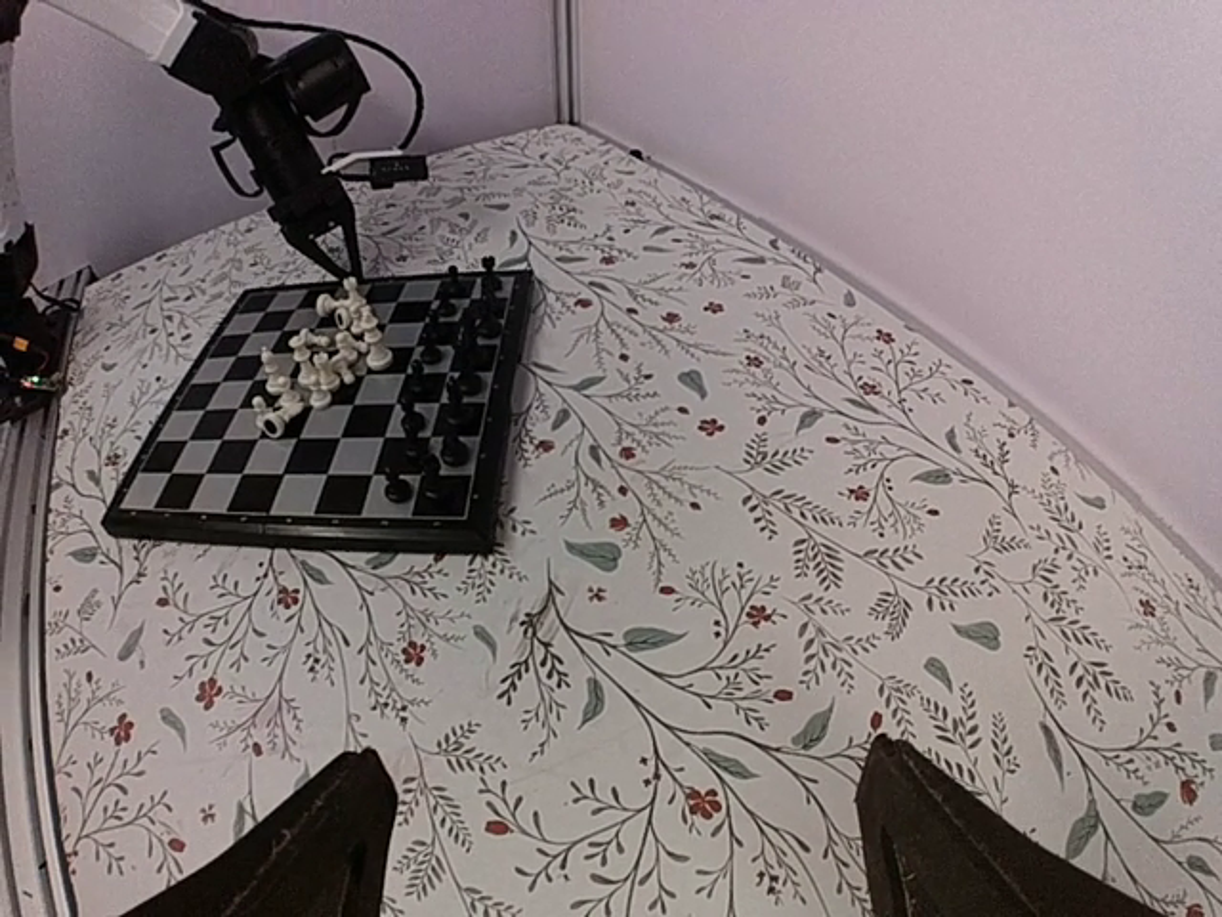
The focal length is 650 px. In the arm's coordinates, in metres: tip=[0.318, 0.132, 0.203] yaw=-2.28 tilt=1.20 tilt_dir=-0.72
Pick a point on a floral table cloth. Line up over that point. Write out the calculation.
Floral table cloth: pixel (795, 543)
Spot straight below the gripper: (612, 892)
Gap right in the image ≈ 0.107 m
Gap up in the image ≈ 0.185 m
Image right, in the arm's axes = (cos(yaw), sin(yaw)) = (cos(-2.28), sin(-2.28)) = (-0.651, -0.759)
Image up, in the arm's axes = (-sin(yaw), cos(yaw)) = (0.759, -0.651)
Move = gap right × image right + gap up × image up = 0.107 × (-0.651, -0.759) + 0.185 × (0.759, -0.651) = (0.071, -0.202) m
New position = tip + move = (0.318, 0.132) + (0.071, -0.202) = (0.389, -0.070) m
Length of the move = √(0.071² + (-0.202)²) = 0.214 m
Lined up before the move (within 0.02 m)? 0.214 ≥ 0.02, so no
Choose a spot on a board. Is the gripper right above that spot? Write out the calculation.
Board: pixel (210, 482)
Spot straight below the gripper: (612, 892)
Gap right in the image ≈ -0.263 m
Gap up in the image ≈ 0.220 m
Image right, in the arm's axes = (cos(yaw), sin(yaw)) = (cos(-2.28), sin(-2.28)) = (-0.651, -0.759)
Image up, in the arm's axes = (-sin(yaw), cos(yaw)) = (0.759, -0.651)
Move = gap right × image right + gap up × image up = -0.263 × (-0.651, -0.759) + 0.220 × (0.759, -0.651) = (0.338, 0.056) m
New position = tip + move = (0.318, 0.132) + (0.338, 0.056) = (0.656, 0.188) m
Length of the move = √(0.338² + 0.056²) = 0.343 m
Lined up (within 0.02 m)? 0.343 ≥ 0.02, so no
